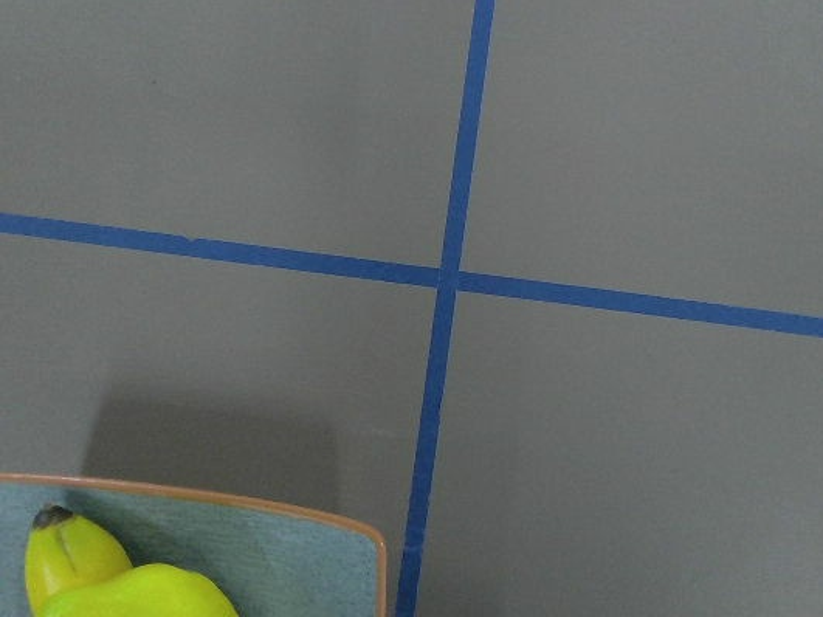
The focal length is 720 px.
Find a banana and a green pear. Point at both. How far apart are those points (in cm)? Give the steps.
Banana: at (70, 554), depth ≈ 30.0 cm
Green pear: at (157, 589), depth ≈ 29.5 cm
Gap across the image ≈ 4.1 cm
Depth gap = 30.0 − 29.5 = 0.5 cm
Distance = √(gap across the image² + depth gap²) = √(4.1² + 0.5²) = 4.1 cm
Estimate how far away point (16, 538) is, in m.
0.317
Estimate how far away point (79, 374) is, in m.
0.368
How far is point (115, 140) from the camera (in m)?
0.372
